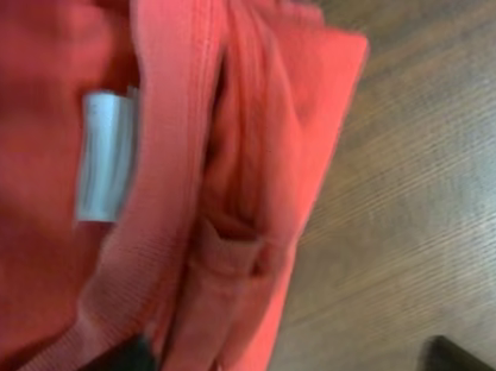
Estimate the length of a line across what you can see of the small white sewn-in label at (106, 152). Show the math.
Actual span ≈ 3.3 cm
Edge pixels: (101, 220), (112, 93)
Span in the image = √((112 − 101)² + (220 − 93)²) = 127 px
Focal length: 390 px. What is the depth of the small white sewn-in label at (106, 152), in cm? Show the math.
Distance = focal length × actual span ÷ span in the image = 390 × 3.3 ÷ 127 = 10.1 cm
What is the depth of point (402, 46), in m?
0.139
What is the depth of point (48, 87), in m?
0.105
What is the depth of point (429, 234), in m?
0.158
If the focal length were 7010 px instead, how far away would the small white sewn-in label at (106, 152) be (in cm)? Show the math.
Distance = focal length × actual span ÷ span in the image = 7010 × 3.3 ÷ 127 = 182.1 cm
